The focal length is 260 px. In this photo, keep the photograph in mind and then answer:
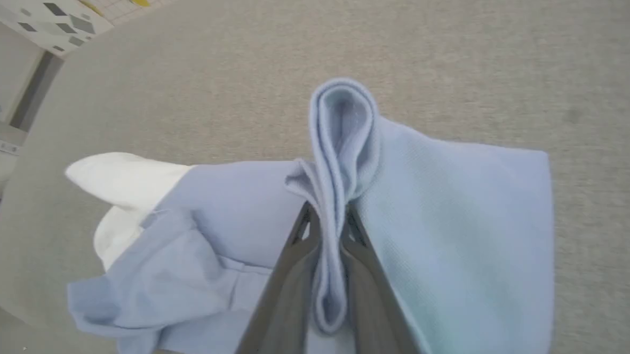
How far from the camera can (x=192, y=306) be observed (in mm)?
167

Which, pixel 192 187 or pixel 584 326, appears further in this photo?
pixel 192 187

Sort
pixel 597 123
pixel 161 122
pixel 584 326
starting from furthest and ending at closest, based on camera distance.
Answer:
pixel 161 122, pixel 597 123, pixel 584 326

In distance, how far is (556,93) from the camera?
0.498 feet

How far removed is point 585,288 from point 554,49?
0.468 ft

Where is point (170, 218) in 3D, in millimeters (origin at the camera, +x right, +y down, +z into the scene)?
(-98, 29, 179)

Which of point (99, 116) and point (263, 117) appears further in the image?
point (99, 116)

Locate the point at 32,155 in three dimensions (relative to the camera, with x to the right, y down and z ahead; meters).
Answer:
(-0.456, -0.034, 0.411)

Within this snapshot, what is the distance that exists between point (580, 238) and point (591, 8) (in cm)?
15.4

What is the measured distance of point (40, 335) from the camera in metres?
0.272

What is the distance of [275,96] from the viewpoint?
232mm

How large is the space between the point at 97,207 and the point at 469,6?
1.311 ft

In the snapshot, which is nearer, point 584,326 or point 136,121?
point 584,326

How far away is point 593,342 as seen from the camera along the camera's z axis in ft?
0.377

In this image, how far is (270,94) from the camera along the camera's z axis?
0.234 m

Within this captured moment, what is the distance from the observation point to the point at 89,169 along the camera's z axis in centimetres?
19.8

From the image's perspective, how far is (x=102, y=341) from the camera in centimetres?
23.2

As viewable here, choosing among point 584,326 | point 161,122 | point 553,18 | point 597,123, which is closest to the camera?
point 584,326

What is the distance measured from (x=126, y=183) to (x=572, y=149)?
0.290 meters

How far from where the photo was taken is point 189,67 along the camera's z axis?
0.297m

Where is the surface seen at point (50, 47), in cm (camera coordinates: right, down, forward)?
(-132.1, -64.8, 127.0)

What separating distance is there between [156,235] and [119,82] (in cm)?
28.9

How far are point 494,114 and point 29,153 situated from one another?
64.0 centimetres
